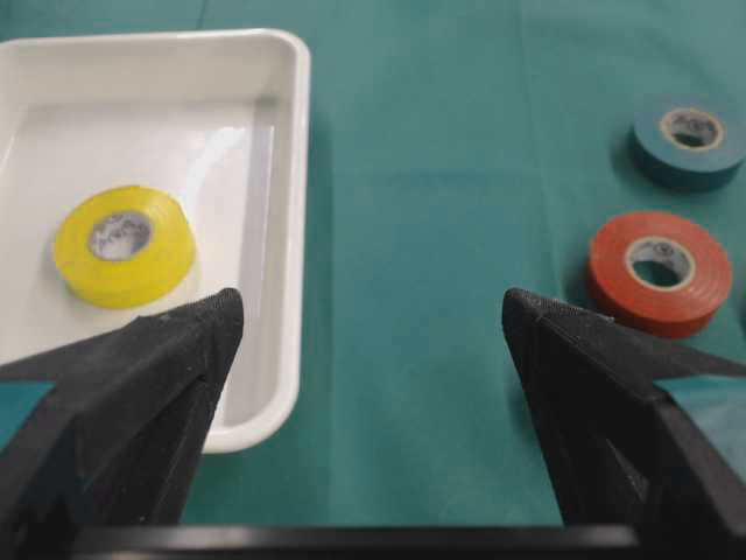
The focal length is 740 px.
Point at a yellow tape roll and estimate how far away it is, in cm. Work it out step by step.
Pixel: (125, 244)
Endpoints: (64, 277), (184, 217)
Apparent size = sqrt((184 - 64)^2 + (277 - 217)^2) = 134 px
True size ≈ 7.2 cm
Distance from the camera = focal length * true size / apparent size = 740 * 7.2 / 134 = 39.8 cm
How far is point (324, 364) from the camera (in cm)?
39.0
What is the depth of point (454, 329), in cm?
40.1
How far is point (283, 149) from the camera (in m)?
0.45
